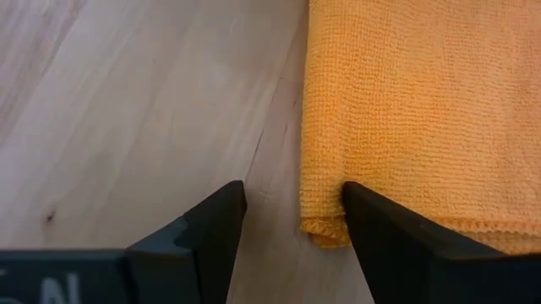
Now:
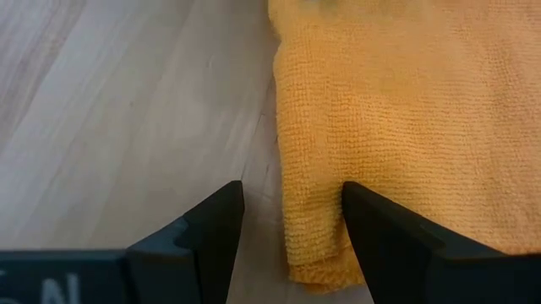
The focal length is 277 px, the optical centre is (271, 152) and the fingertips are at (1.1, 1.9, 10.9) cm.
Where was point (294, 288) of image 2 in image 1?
[307, 242]
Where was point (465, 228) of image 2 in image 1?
[472, 201]
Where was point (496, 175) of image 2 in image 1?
[510, 155]
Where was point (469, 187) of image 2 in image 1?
[482, 165]
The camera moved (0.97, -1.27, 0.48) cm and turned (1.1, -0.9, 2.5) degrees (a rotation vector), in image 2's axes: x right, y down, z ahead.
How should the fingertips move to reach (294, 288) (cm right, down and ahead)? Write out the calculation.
In image 1: (307, 242)
Lens distortion: small
Corrected for the turn = (307, 242) rotated by (-1.1, 0.9, -2.5) degrees = (316, 246)
Shift in y = 246 − 288 = -42 px
Pixels from centre = 246 − 152 = 94 px
Depth = (focal length × move down − pixels from centre × move ahead) ÷ shift = (277 × (-1.27) − 94 × 0.48) ÷ (-42) = (-351.79 − 45.12) ÷ (-42) = -396.91 ÷ (-42) = 9.5 cm
Right of the camera = (x − centre x) × depth ÷ focal length = (294 − 271) × 9.5 ÷ 277 = 0.8 cm
Down from the camera = (y − centre y) × depth ÷ focal length = (288 − 152) × 9.5 ÷ 277 = 4.7 cm
From the fingertips = (right, down, depth) − fingertips = (0.8, 4.7, 9.5) − (1.1, 1.9, 10.9) = (-0.3, 2.8, -1.4) cm
Would closing now pinch that exact spot? no
